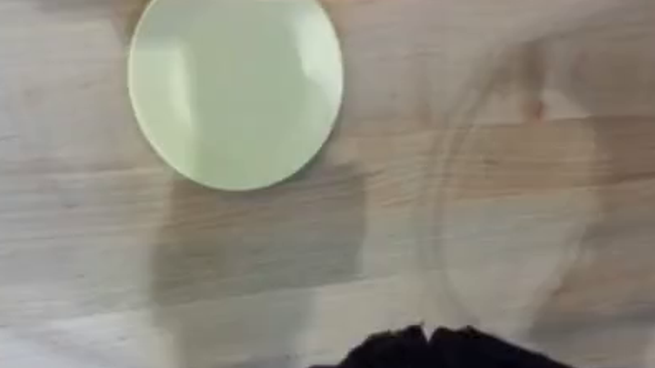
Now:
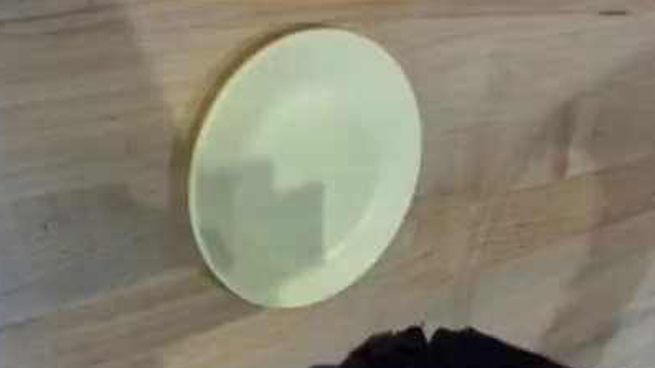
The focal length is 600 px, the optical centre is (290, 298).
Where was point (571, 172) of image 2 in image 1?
[551, 115]
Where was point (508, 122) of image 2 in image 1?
[455, 55]
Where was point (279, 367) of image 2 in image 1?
[228, 249]
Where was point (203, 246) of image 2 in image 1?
[143, 122]
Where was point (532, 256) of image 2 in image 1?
[514, 198]
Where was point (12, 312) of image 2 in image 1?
[6, 152]
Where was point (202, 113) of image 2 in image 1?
[142, 22]
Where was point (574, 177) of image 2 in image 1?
[558, 121]
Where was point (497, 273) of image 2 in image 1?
[468, 207]
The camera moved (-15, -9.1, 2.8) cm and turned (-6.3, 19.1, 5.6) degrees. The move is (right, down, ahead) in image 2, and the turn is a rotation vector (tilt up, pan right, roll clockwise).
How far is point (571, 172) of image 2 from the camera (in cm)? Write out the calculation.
Same point in image 1: (551, 115)
Lens distortion: small
Corrected for the turn = (551, 115) rotated by (6.3, -19.1, -5.6) degrees = (321, 43)
Disparity in x = 321 − 571 = -250 px
Pixels from centre = 321 − 290 = 31 px
Depth = (focal length × move right − pixels from centre × move ahead) / disparity = (600 × (-15) − 31 × 2.8) / (-250) = (-9000 − 86.8) / (-250) = -9086.8 / (-250) = 36.3 cm
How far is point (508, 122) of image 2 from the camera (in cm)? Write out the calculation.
Same point in image 1: (455, 55)
Lens distortion: small
Corrected for the turn = (455, 55) rotated by (6.3, -19.1, -5.6) degrees = (226, -23)
Disparity in x = 226 − 508 = -282 px
Pixels from centre = 226 − 290 = -64 px
Depth = (focal length × move right − pixels from centre × move ahead) / disparity = (600 × (-15) − (-64) × 2.8) / (-282) = (-9000 − (-179.2)) / (-282) = -8820.8 / (-282) = 31.3 cm
